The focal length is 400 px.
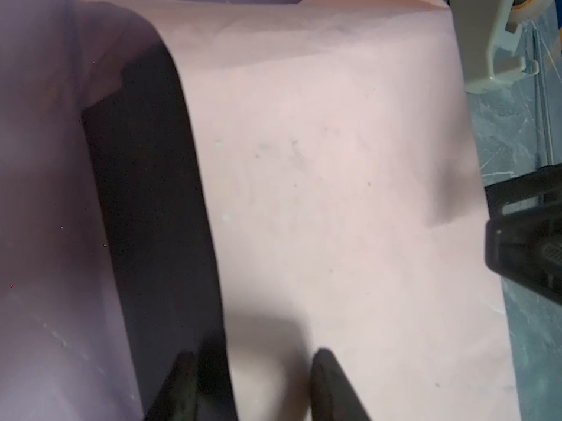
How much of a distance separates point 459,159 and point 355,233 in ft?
0.216

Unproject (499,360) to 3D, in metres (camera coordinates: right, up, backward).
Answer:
(0.083, -0.052, -0.169)

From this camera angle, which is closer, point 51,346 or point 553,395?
point 51,346

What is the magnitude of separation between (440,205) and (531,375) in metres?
0.351

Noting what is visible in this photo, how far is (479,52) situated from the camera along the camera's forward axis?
0.311 meters

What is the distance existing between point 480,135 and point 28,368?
0.356 metres

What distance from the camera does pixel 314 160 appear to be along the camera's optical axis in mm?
102

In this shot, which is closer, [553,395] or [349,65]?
[349,65]

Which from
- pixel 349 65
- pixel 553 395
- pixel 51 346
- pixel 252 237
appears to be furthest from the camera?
pixel 553 395

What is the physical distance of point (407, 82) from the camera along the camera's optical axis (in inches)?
5.15

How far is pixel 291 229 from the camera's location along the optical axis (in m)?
0.098

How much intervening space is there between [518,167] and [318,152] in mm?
379

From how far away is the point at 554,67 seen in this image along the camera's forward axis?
0.505 meters

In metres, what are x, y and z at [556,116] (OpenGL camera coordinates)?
(0.336, 0.112, -0.498)

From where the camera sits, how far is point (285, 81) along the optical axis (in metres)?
0.095

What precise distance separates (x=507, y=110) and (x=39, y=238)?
1.367 ft

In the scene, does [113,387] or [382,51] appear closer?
[382,51]

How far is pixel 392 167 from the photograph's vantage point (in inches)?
4.96

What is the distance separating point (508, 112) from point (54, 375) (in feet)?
1.381

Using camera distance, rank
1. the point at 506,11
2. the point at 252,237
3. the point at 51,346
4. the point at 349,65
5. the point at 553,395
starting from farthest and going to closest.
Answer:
the point at 553,395
the point at 506,11
the point at 51,346
the point at 349,65
the point at 252,237

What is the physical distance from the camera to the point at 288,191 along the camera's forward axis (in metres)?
0.097

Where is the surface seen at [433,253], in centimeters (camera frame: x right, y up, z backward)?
(5.1, -1.2, -14.2)

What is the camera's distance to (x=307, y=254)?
102mm
